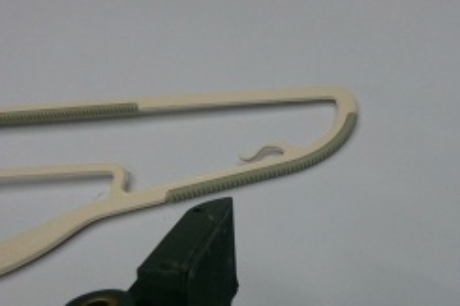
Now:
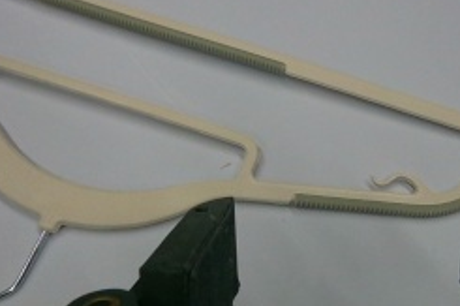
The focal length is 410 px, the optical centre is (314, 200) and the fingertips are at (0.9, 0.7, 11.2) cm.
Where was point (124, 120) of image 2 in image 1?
out of view
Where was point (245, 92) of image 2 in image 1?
[104, 136]
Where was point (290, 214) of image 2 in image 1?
[169, 210]
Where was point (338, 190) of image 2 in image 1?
[211, 174]
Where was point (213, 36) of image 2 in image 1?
[65, 107]
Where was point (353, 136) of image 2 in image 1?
[215, 134]
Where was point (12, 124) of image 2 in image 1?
out of view
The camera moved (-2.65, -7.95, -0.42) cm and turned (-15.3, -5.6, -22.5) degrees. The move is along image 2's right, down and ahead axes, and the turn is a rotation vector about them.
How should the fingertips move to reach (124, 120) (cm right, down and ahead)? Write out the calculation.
Match in image 1: out of view, so can't triangulate
Depth by eye ≈ 21.3 cm
Right of the camera = (x − centre x) × depth ÷ focal length = (124 − 314) × 21.3 ÷ 410 = -9.9 cm
Down from the camera = (y − centre y) × depth ÷ focal length = (120 − 200) × 21.3 ÷ 410 = -4.2 cm
From the fingertips = (right, down, depth) − fingertips = (-9.9, -4.2, 21.3) − (0.9, 0.7, 11.2) = (-10.8, -4.9, 10.1) cm
Would closing now pinch that exact spot? no
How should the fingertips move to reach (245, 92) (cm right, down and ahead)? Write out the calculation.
Match in image 1: (104, 136)
Lens distortion: small
With the camera's turn undone = (104, 136) rotated by (15.3, 5.6, 22.5) degrees = (197, -52)
Shift in y = -52 − 92 = -144 px
Pixels from centre = -52 − 200 = -252 px
Depth = (focal length × move down − pixels from centre × move ahead) ÷ shift = (410 × (-7.95) − (-252) × (-0.42)) ÷ (-144) = (-3259.5 − 105.84) ÷ (-144) = -3365.34 ÷ (-144) = 23.4 cm
Right of the camera = (x − centre x) × depth ÷ focal length = (245 − 314) × 23.4 ÷ 410 = -3.9 cm
Down from the camera = (y − centre y) × depth ÷ focal length = (92 − 200) × 23.4 ÷ 410 = -6.2 cm
From the fingertips = (right, down, depth) − fingertips = (-3.9, -6.2, 23.4) − (0.9, 0.7, 11.2) = (-4.8, -6.9, 12.2) cm
Would closing now pinch that exact spot? no
